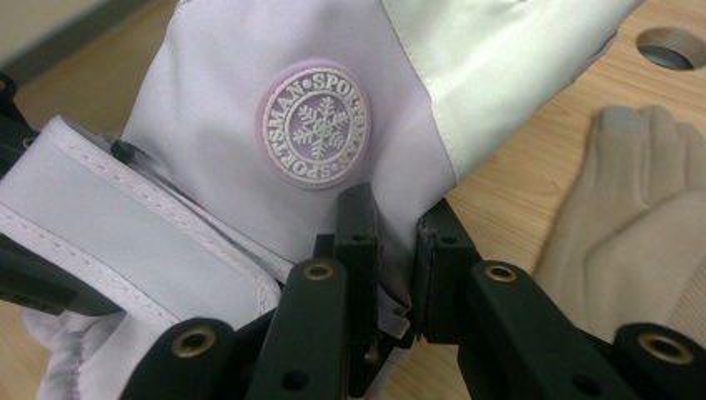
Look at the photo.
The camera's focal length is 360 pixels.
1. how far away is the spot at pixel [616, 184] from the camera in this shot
The spot at pixel [616, 184] sits about 21.4 centimetres away.
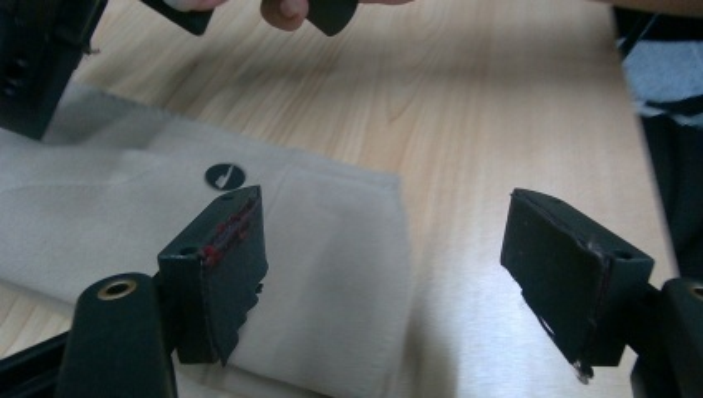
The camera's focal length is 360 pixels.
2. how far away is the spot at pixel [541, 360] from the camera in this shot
The spot at pixel [541, 360] sits about 12.5 centimetres away.
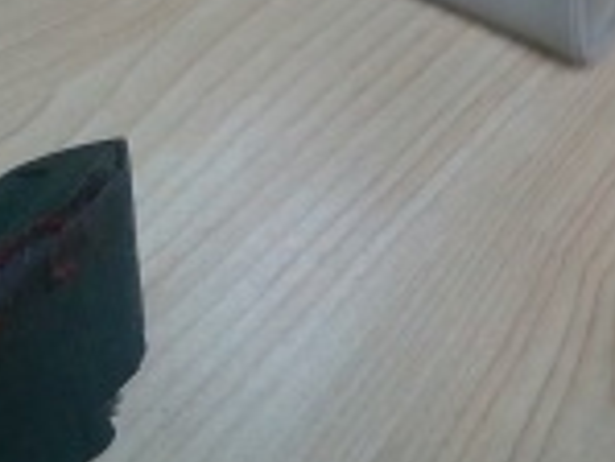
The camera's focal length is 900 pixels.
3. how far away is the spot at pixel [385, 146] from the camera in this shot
The spot at pixel [385, 146] sits about 19.1 centimetres away.
